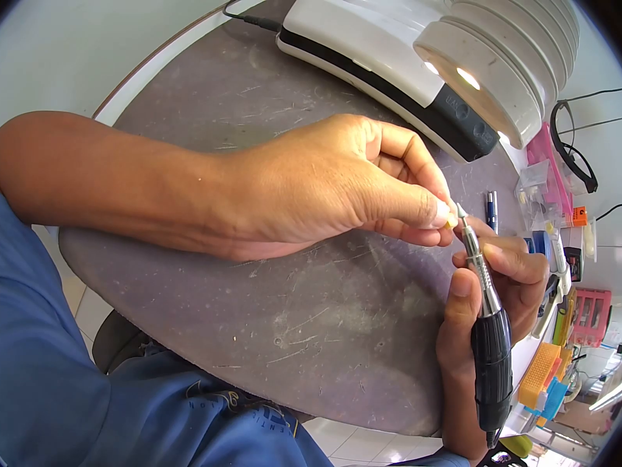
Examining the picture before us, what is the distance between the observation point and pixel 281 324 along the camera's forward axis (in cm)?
15.2

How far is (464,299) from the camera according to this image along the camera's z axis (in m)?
0.107

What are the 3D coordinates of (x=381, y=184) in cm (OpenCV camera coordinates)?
(2.8, -1.9, 9.1)

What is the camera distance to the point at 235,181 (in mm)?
82

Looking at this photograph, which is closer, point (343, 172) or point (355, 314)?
point (343, 172)

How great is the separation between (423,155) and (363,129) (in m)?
0.039

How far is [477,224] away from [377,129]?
0.282 feet

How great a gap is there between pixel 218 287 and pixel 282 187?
0.091 m

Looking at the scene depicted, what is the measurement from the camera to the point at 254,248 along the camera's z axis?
109 millimetres

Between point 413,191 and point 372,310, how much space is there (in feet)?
0.350

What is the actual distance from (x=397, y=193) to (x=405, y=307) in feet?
0.407

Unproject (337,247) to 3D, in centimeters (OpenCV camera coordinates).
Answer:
(1.8, 1.0, 16.5)

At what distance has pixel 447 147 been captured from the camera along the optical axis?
174 mm

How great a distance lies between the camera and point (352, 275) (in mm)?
169

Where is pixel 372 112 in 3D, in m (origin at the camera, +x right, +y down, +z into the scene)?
(0.053, -0.103, 0.181)

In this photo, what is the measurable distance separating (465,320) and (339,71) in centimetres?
18.5

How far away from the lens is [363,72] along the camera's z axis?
0.462 ft

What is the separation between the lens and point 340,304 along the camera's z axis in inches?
6.48

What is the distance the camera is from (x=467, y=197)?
0.211 m
